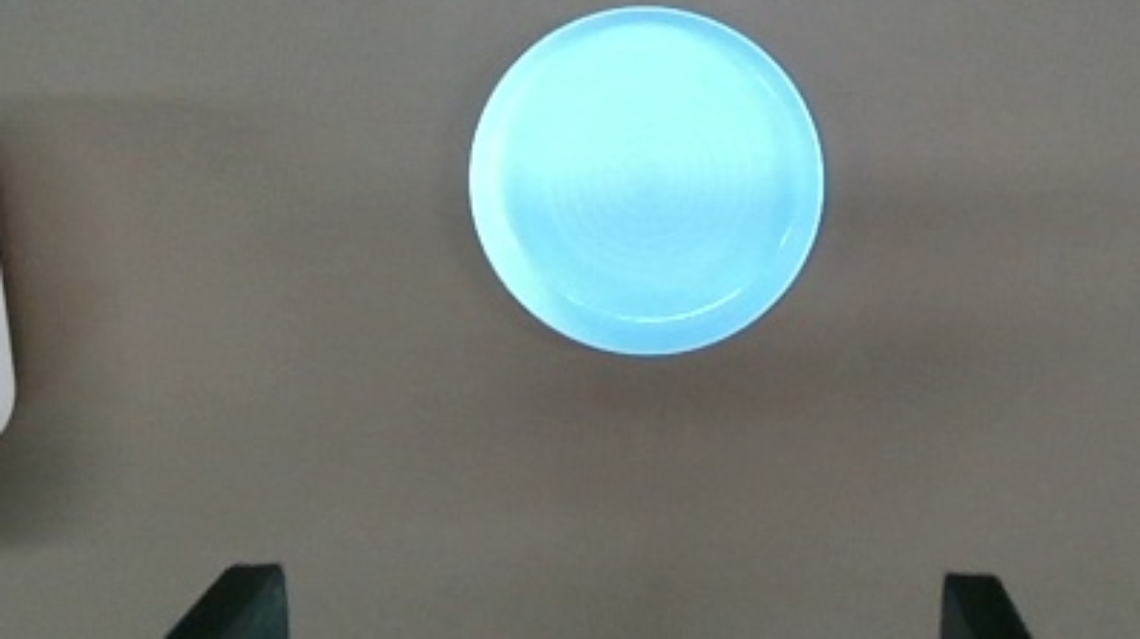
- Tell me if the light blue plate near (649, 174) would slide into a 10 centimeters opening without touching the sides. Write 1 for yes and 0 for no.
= 0
